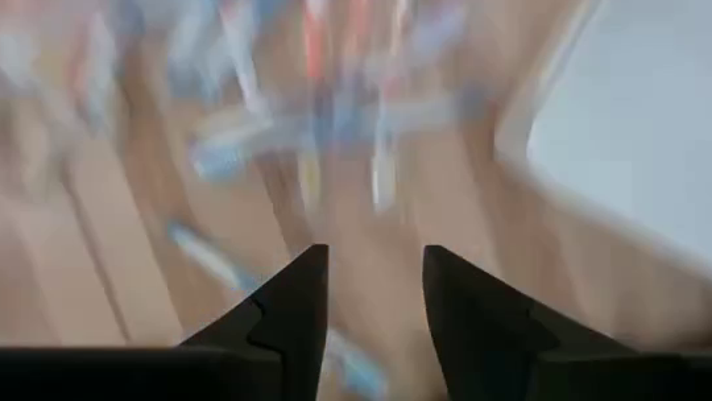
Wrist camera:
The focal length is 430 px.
Estimate the true distance between the point at column 32, row 46 and the point at column 580, row 211. In cm, please. Digits only.
36.9

Is the point at column 629, row 203 nearer to the camera than the point at column 580, row 211, or the other way round?
point at column 629, row 203

the camera and the point at column 421, row 77 less than 43 centimetres apart? True or false?
True.

